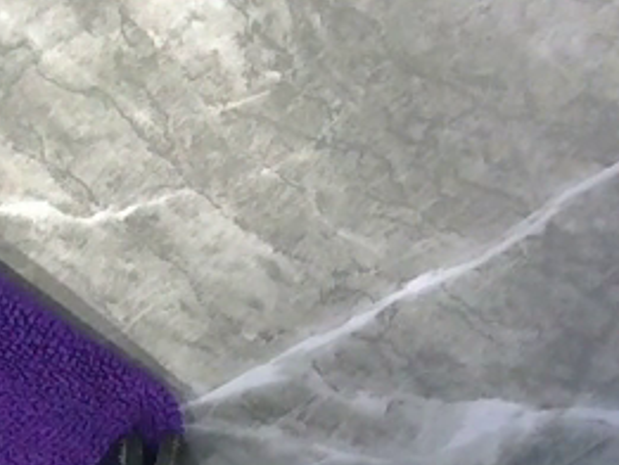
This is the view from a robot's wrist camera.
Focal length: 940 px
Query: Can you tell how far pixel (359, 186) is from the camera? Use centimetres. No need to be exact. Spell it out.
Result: thirteen centimetres
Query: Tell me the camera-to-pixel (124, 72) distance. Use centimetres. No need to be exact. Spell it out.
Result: twelve centimetres
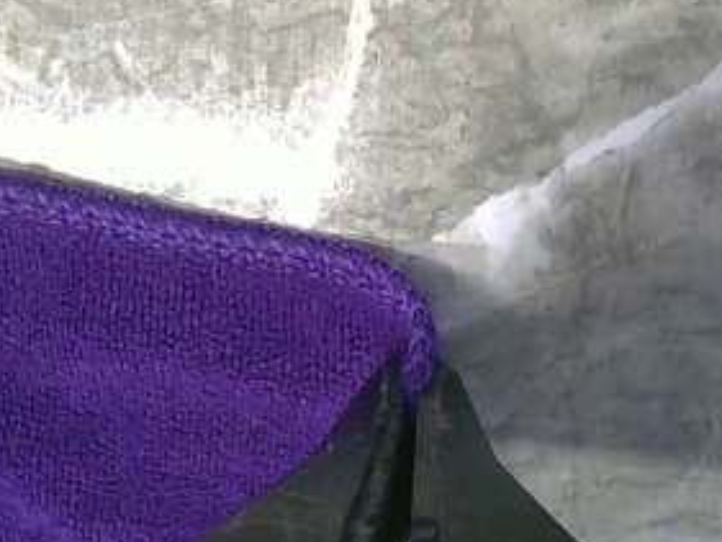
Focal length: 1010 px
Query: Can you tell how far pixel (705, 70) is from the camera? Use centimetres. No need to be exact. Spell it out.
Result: twelve centimetres
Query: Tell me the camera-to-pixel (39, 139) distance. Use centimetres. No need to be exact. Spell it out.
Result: fourteen centimetres
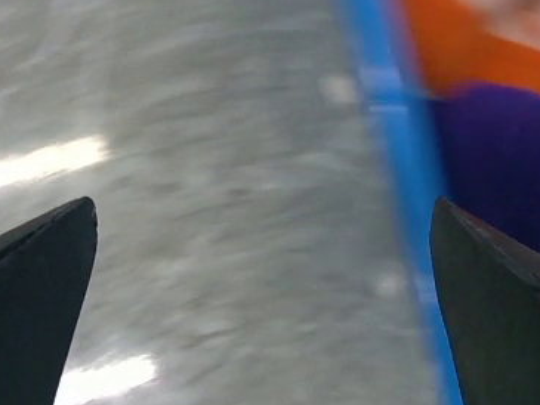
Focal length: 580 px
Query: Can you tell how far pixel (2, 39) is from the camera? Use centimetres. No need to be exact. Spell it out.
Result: thirty-four centimetres
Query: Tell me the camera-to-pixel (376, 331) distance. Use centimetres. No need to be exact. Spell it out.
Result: thirty-six centimetres
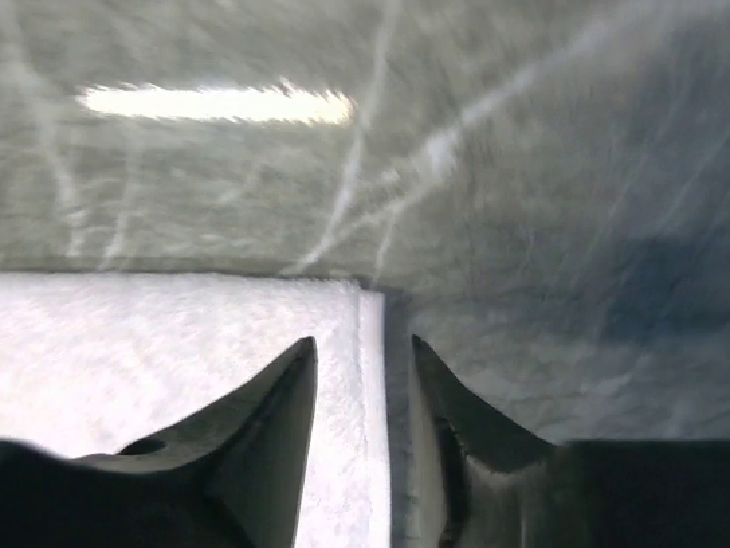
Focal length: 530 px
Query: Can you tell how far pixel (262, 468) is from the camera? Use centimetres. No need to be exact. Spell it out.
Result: eight centimetres
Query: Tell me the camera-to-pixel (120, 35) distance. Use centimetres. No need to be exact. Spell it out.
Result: eighteen centimetres
